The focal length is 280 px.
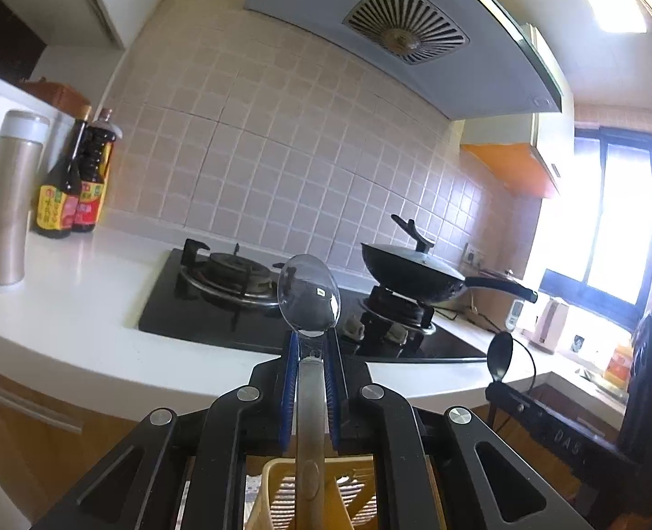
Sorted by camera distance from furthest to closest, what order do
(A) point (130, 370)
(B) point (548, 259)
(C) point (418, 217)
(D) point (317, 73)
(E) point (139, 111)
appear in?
1. (B) point (548, 259)
2. (C) point (418, 217)
3. (D) point (317, 73)
4. (E) point (139, 111)
5. (A) point (130, 370)

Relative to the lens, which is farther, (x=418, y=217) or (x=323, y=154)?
(x=418, y=217)

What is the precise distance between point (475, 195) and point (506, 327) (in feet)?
1.945

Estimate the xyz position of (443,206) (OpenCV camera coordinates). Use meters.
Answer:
(0.481, -0.238, 1.063)

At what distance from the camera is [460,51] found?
577 mm

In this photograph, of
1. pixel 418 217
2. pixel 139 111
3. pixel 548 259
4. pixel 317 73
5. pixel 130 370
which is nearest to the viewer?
pixel 130 370

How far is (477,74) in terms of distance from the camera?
633mm

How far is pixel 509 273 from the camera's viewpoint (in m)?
1.060

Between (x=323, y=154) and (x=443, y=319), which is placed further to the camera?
(x=443, y=319)

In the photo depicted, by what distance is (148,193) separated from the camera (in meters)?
0.634

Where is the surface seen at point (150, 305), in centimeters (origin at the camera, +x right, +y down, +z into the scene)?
(-22.3, 5.1, 30.8)

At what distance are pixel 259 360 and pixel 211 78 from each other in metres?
0.746

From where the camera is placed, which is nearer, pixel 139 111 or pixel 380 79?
pixel 139 111

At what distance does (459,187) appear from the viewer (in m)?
1.077

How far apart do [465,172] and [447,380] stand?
978mm

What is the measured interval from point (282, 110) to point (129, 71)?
48.4cm

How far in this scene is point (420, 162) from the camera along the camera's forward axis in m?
0.964

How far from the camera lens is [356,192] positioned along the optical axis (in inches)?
35.08

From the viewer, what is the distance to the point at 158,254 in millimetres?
541

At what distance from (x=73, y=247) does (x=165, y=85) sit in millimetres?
506

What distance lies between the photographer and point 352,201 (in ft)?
2.929

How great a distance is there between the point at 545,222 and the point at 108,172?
6.083 ft

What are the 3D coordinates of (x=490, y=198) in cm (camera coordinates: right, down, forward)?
(80.6, -32.4, 118.4)
